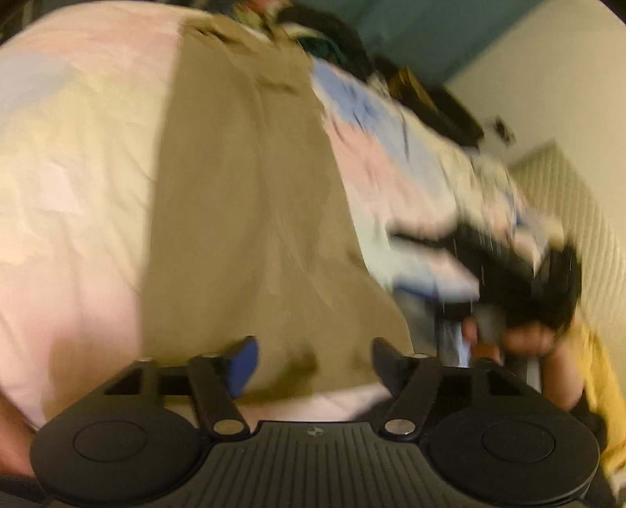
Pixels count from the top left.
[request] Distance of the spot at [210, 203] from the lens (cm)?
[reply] Looks like 23.7cm.
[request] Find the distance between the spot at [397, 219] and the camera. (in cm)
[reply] About 41.3cm from the camera.
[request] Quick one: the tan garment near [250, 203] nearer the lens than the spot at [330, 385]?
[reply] no
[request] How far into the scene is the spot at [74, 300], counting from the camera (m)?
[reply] About 0.141m.
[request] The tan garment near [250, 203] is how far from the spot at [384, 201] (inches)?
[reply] It comes to 9.0in.
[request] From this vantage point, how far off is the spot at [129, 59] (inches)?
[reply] 10.3in, roughly.
